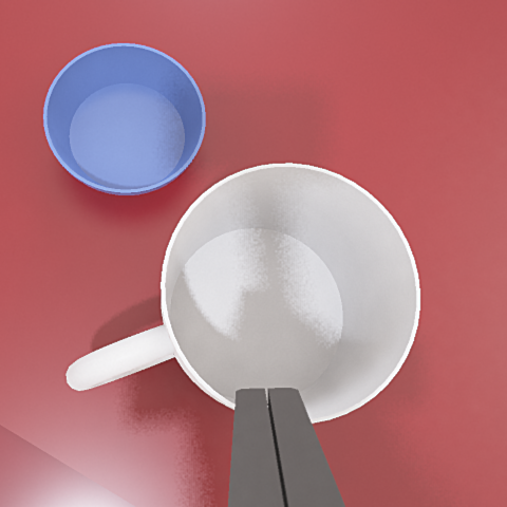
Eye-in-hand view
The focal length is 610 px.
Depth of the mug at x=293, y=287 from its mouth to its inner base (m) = 0.068
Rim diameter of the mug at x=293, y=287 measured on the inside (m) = 0.082
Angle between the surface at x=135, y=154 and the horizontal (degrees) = 0
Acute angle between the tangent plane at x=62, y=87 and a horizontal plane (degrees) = 77
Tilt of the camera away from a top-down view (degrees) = 15
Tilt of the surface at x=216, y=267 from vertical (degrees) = 90
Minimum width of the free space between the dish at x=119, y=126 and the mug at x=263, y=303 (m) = 0.023
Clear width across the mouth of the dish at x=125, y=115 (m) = 0.063
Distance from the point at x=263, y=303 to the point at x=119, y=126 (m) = 0.101
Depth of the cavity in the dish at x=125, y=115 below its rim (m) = 0.021
